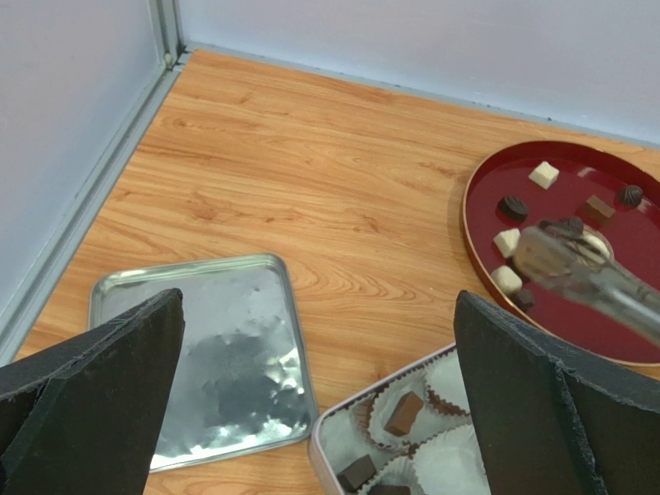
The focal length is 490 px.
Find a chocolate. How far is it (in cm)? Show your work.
Pixel: (399, 425)
Opposite edges: (394, 434), (415, 394)
Apparent size = √((415 - 394)² + (434 - 394)²) = 45 px
True size ≈ 3.8 cm
Depth = focal length · true size / apparent size = 490 · 3.8 / 45 = 41.4 cm
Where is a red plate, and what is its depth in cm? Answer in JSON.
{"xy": [655, 233], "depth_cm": 58.2}
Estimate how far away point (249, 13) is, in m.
0.666
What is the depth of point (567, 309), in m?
0.506
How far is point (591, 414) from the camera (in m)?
0.074
